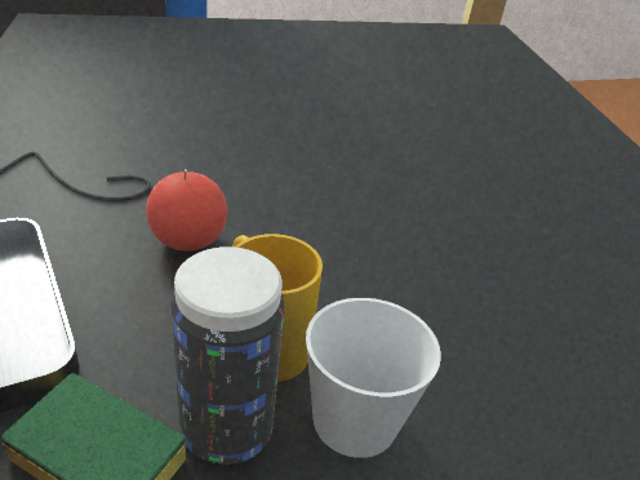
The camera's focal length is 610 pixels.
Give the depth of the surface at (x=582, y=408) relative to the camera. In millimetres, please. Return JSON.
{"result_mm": 512}
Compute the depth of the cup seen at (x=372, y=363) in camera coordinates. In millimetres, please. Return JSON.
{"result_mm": 481}
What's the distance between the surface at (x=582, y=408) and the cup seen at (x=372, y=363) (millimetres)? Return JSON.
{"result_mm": 177}
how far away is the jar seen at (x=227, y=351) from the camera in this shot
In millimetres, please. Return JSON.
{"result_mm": 354}
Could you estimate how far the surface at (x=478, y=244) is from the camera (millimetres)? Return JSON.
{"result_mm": 680}
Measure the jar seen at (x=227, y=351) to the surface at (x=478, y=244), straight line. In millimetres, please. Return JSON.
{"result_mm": 399}
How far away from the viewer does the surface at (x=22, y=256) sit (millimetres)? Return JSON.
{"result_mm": 580}
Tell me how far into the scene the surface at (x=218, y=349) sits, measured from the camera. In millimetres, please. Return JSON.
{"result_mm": 352}
